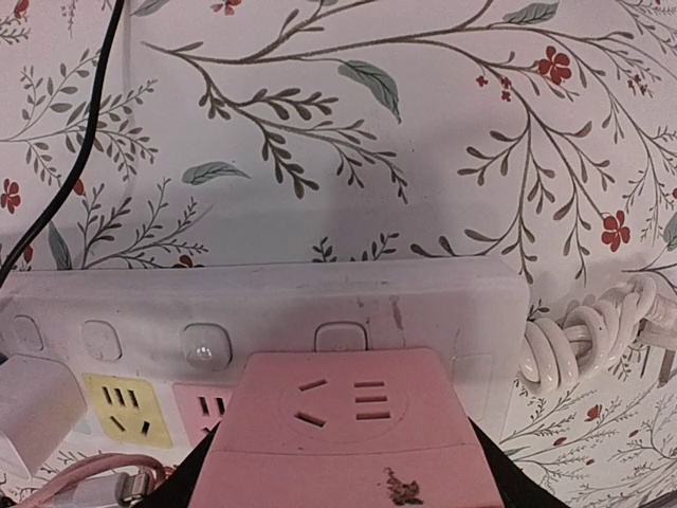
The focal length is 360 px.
estimated depth of the point at column 171, row 130: 4.6 inches.
closer one (the point at column 446, row 257, the point at column 298, row 370): The point at column 298, row 370.
the point at column 150, row 38/the point at column 276, row 410 closer to camera: The point at column 276, row 410.
range to the point at column 608, row 166: 4.7 inches.
camera depth of the point at column 427, row 155: 4.7 inches.
